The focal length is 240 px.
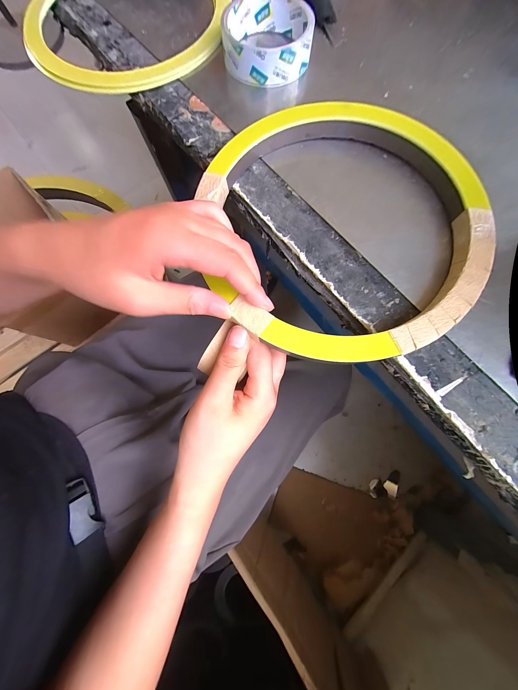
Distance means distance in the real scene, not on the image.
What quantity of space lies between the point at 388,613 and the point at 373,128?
1067 millimetres

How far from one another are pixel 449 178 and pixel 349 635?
3.400ft

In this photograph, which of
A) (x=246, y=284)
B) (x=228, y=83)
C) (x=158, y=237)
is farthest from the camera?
(x=228, y=83)

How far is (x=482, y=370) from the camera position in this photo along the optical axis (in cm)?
17.0

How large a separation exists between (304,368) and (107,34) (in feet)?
1.506

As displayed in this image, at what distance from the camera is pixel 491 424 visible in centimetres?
16.2

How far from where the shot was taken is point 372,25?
0.797 feet

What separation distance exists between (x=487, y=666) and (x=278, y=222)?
36.44 inches

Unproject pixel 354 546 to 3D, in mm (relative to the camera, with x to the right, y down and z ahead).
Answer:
(312, 657, 764)

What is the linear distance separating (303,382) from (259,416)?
20.7cm

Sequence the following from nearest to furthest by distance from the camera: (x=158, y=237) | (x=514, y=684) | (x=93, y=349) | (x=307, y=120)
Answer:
(x=158, y=237), (x=307, y=120), (x=93, y=349), (x=514, y=684)

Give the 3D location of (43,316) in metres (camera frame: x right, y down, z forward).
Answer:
(-0.582, -0.078, 0.635)

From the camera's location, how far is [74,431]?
25.5cm

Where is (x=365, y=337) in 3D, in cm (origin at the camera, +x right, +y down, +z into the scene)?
(7.3, -0.5, 16.0)

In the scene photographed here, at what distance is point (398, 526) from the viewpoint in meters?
0.764

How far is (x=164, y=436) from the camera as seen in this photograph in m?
0.283

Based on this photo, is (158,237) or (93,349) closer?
(158,237)

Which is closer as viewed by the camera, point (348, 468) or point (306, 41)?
point (306, 41)

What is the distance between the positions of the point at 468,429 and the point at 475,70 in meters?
0.358

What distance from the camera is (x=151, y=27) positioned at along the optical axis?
0.256 m

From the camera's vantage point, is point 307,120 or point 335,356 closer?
point 335,356

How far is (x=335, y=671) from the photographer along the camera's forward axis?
1.634 ft

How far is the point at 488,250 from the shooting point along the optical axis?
0.561 feet
